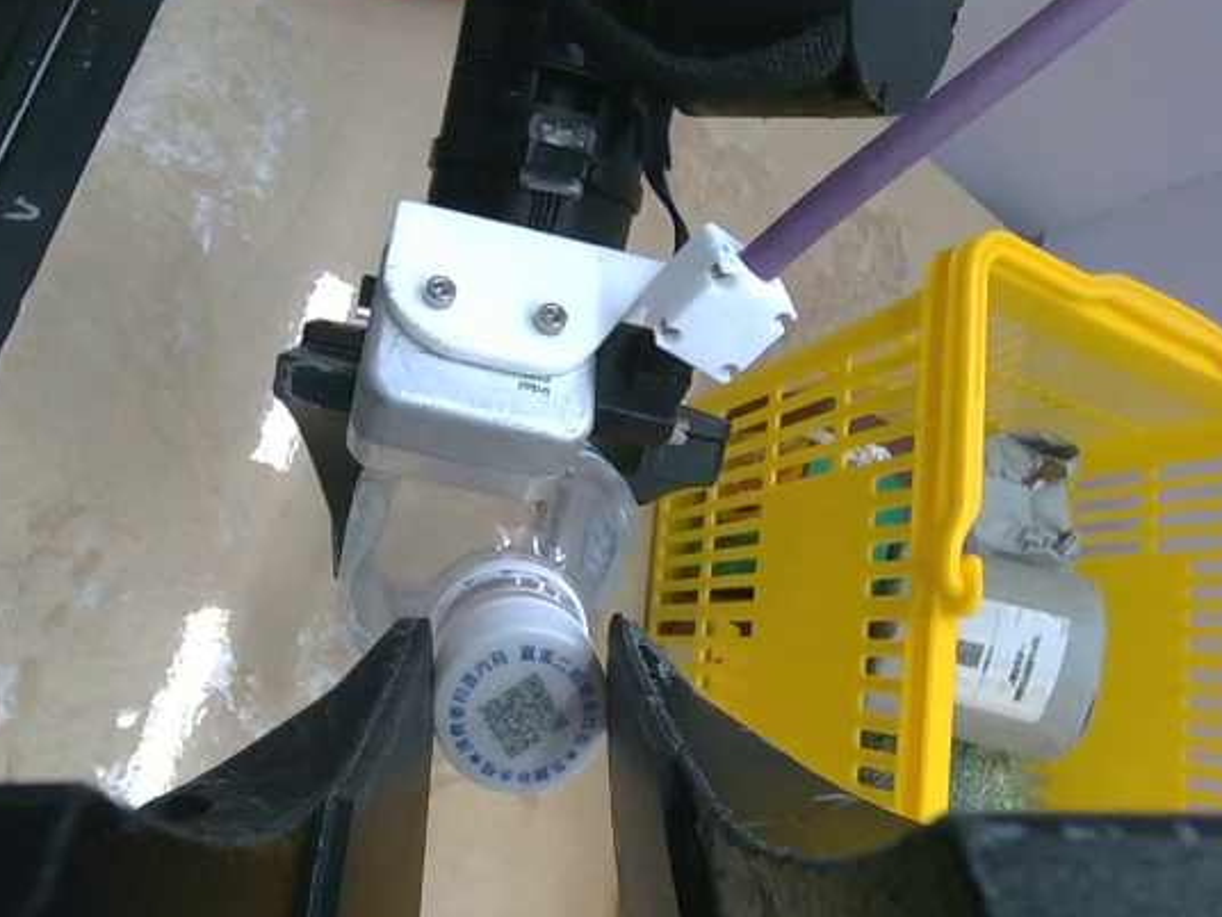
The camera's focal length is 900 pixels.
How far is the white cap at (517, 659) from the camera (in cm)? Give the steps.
True size ≈ 3.8 cm
Edges: (515, 557), (520, 789)
Apparent size = sqrt((520 - 515)^2 + (789 - 557)^2) = 232 px
Depth = focal length * true size / apparent size = 900 * 3.8 / 232 = 14.7 cm
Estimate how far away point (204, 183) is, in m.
0.446
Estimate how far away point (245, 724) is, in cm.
44.2
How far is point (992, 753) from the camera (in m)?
0.534
